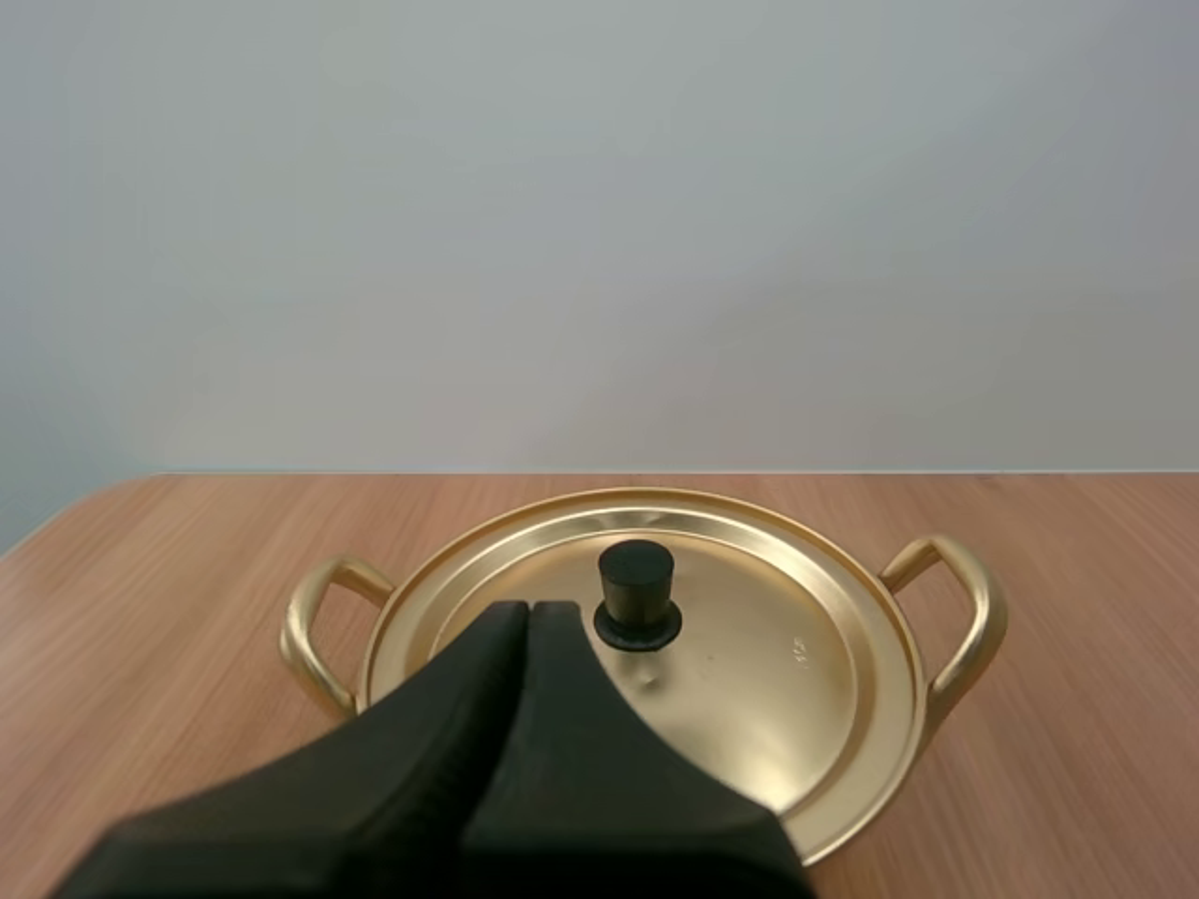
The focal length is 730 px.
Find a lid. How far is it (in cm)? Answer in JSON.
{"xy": [784, 688], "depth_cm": 21.0}
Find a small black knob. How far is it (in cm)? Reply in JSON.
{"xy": [639, 618], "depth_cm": 21.6}
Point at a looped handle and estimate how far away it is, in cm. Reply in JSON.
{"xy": [347, 572], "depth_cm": 24.2}
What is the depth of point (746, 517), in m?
0.28
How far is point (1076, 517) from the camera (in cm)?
39.2
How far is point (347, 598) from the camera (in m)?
0.35
